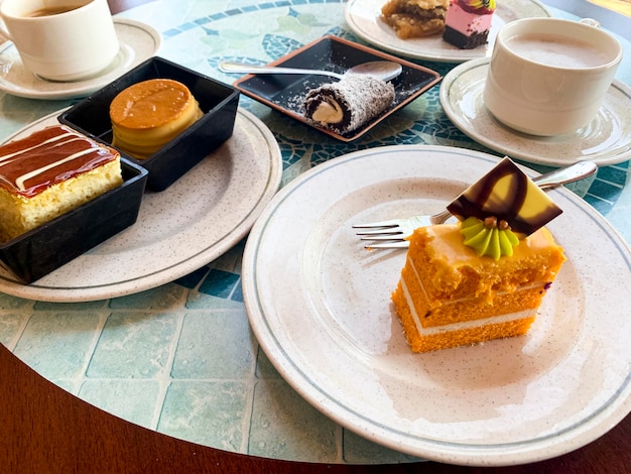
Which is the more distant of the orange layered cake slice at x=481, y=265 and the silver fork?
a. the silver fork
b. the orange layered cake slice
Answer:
a
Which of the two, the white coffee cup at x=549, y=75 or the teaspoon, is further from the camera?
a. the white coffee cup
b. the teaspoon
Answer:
b
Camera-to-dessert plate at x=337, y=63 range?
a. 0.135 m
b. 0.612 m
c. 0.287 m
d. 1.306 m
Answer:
b
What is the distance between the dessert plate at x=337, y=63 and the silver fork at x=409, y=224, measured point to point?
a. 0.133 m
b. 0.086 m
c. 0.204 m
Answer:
c
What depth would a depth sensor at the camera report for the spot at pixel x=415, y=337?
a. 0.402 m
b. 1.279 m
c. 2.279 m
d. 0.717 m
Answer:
a
